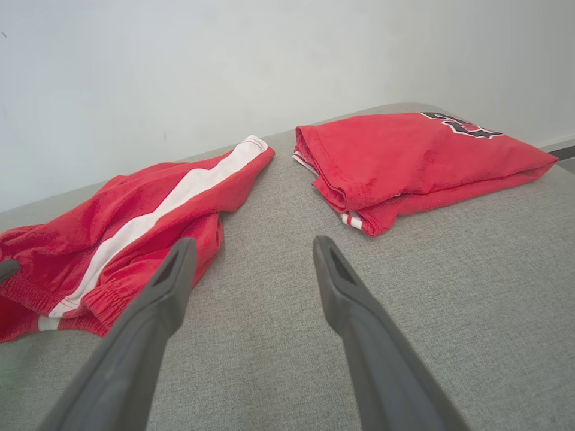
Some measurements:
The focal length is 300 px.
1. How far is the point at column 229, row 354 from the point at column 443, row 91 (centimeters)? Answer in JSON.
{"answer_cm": 71.4}
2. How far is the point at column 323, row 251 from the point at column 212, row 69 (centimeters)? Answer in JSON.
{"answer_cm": 56.7}
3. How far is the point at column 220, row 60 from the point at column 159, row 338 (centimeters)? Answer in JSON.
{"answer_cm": 59.0}
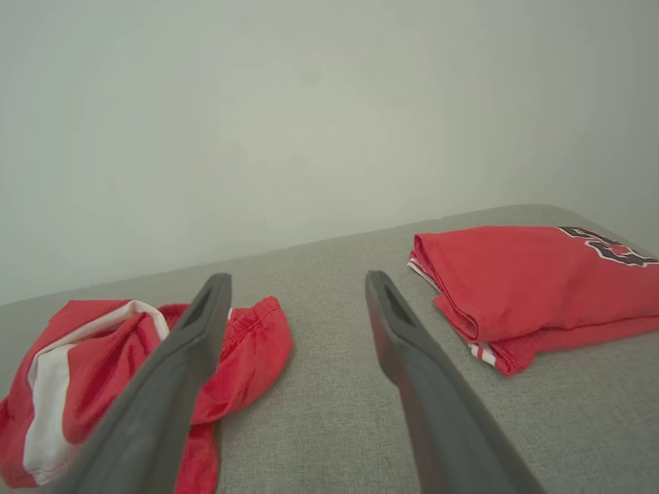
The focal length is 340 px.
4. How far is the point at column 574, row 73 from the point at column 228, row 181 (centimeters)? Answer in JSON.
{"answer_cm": 62.2}
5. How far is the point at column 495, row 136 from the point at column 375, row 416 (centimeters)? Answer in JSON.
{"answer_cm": 56.3}
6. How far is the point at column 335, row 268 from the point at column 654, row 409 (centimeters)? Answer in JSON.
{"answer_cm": 30.5}
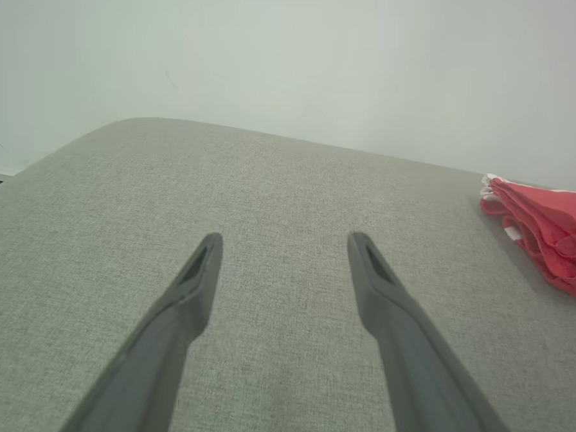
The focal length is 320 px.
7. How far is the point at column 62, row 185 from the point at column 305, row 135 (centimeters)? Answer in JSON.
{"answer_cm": 47.1}
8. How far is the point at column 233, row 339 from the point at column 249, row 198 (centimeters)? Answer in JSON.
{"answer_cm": 15.3}
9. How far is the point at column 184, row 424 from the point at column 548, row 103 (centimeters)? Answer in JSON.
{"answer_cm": 77.0}
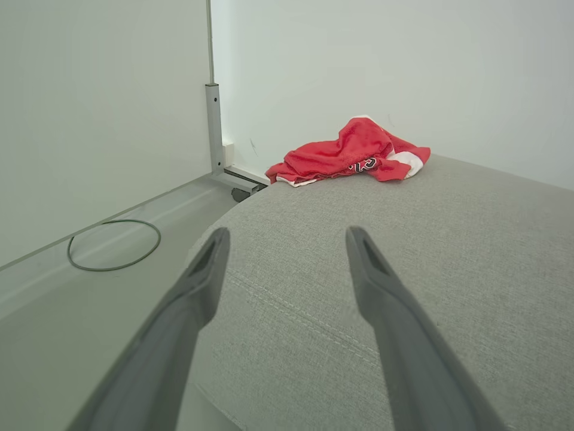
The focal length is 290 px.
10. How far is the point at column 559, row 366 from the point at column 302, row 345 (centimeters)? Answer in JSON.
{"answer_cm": 19.5}
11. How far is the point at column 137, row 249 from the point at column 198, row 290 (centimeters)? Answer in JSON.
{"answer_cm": 79.4}
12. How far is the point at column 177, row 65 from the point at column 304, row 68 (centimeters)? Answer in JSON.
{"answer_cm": 35.6}
